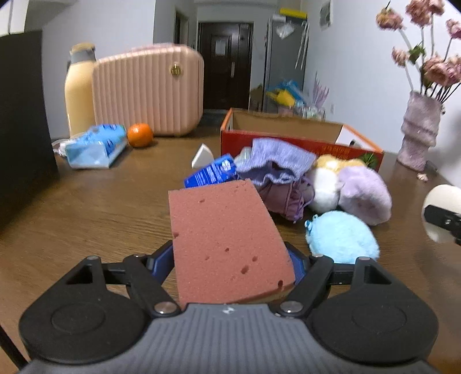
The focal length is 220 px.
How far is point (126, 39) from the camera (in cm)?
205.1
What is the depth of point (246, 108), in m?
4.648
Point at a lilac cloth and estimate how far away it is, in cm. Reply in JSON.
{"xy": [277, 158], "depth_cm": 22.1}
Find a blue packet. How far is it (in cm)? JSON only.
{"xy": [210, 173], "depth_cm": 28.6}
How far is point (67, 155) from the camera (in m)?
0.353
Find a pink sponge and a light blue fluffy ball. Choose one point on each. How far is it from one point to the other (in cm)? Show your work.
Pink sponge: at (225, 239), depth ≈ 12.8 cm
Light blue fluffy ball: at (343, 236), depth ≈ 19.5 cm
Offset across the image ≈ 12.0 cm
Depth offset = 19.5 - 12.8 = 6.7 cm
Total distance = √(offset across the image² + depth offset²) = √(12.0² + 6.7²) = 13.7 cm
